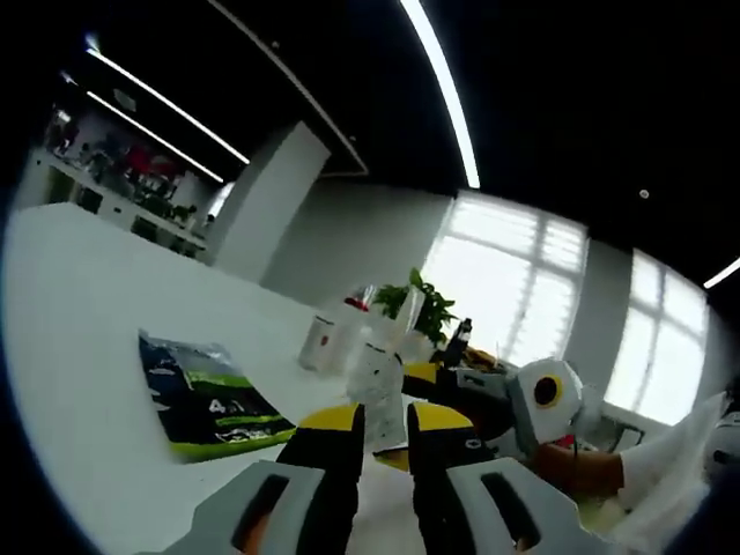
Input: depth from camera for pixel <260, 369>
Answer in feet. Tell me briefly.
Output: Pixel <260, 369> sits 0.9 ft from the camera.
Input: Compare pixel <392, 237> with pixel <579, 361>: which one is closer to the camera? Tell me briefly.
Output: Looking at pixel <392, 237> and pixel <579, 361>, what sits nearer the lens is pixel <579, 361>.
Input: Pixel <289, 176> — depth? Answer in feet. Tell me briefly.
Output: In camera coordinates, pixel <289, 176> has a depth of 8.2 ft.
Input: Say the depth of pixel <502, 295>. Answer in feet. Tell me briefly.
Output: The distance from the camera to pixel <502, 295> is 7.2 ft.
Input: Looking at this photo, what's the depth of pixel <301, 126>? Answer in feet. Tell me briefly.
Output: Pixel <301, 126> lies at roughly 7.7 ft from the camera.
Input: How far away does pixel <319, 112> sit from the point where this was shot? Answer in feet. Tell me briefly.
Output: The distance from the camera to pixel <319, 112> is 6.9 ft.
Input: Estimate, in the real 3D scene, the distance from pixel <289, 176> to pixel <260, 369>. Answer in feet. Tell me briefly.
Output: Measured point to point, pixel <289, 176> and pixel <260, 369> are 9.2 ft apart.
